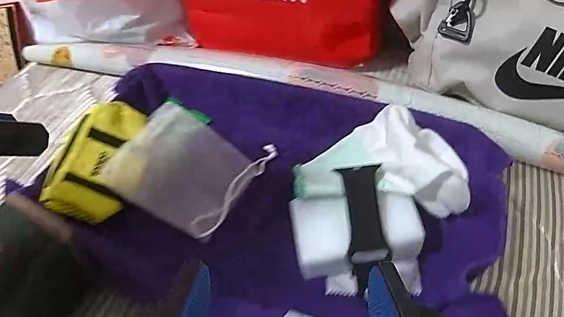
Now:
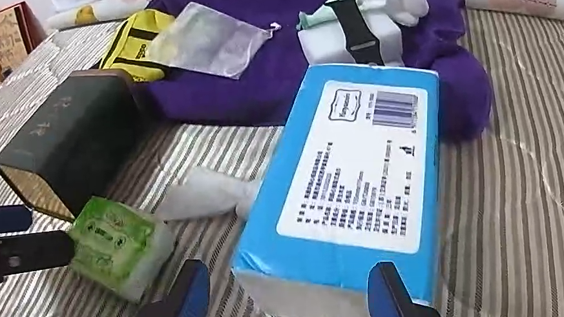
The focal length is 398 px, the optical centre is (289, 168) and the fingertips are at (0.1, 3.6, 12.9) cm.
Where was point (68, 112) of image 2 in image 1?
out of view
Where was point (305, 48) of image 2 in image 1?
[295, 235]
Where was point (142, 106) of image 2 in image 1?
[85, 263]
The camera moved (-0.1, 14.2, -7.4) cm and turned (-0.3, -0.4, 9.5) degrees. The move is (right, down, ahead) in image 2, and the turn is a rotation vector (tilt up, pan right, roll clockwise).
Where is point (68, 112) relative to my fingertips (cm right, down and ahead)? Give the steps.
Match in image 1: out of view, so can't triangulate
Estimated depth ≈ 27.5 cm
Right of the camera ≈ -17.3 cm
Down from the camera ≈ -4.4 cm
Offset = (right, down, depth) - fingertips = (-17.3, -4.4, 27.5) - (0.1, 3.6, 12.9) = (-17.4, -8.0, 14.6) cm
Between the fingers? no
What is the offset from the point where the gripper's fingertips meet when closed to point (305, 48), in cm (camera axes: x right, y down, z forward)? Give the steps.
Match in image 1: (295, 235)
Lens distortion: small
Corrected for the turn = (295, 235) rotated by (0.3, 0.4, -9.5) degrees = (309, 231)
Shift in y = 231 - 48 = 183 px
Pixels from centre = 231 - 168 = 63 px
Depth = (focal length * move down - pixels from centre * move ahead) / shift = (398 * 14.2 - 63 * (-7.4)) / 183 = (5651.6 - (-466.2)) / 183 = 6117.8 / 183 = 33.4 cm
Right of the camera ≈ 1.4 cm
Down from the camera ≈ -10.4 cm
Offset = (right, down, depth) - fingertips = (1.4, -10.4, 33.4) - (0.1, 3.6, 12.9) = (1.3, -14.0, 20.5) cm
Between the fingers? no
